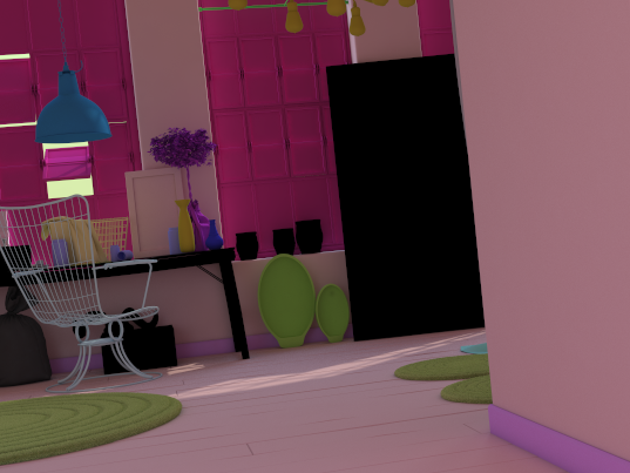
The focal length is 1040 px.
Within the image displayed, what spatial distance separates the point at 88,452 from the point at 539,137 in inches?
95.6

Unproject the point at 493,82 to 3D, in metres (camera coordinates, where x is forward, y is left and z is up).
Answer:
(3.57, -0.62, 0.53)

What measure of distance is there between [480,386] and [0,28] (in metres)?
5.19

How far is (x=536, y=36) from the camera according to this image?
3150mm

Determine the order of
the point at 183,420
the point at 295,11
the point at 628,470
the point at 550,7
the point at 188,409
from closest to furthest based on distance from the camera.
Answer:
the point at 628,470
the point at 550,7
the point at 183,420
the point at 188,409
the point at 295,11

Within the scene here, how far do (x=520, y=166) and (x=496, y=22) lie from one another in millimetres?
498

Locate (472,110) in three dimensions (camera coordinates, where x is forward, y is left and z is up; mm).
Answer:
(3823, -581, 463)

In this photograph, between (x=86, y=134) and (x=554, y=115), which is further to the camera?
(x=86, y=134)

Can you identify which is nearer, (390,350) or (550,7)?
(550,7)

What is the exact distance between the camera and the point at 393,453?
376 centimetres

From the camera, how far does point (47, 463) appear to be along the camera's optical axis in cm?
435

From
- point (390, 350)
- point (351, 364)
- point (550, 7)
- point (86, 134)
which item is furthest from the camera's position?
point (86, 134)

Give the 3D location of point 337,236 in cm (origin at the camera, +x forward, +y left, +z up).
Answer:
(863, -19, 0)

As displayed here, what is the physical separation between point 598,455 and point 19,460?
2.55 meters

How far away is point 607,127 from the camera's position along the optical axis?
273 cm

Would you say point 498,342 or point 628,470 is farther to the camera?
point 498,342

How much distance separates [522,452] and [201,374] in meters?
3.67

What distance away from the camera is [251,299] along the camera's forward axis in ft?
27.2

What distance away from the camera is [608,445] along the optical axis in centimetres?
291

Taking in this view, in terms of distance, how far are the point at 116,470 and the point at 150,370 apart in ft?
11.6

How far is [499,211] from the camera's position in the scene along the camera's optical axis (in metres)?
3.64

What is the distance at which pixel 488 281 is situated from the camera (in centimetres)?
382

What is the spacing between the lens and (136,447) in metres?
4.47
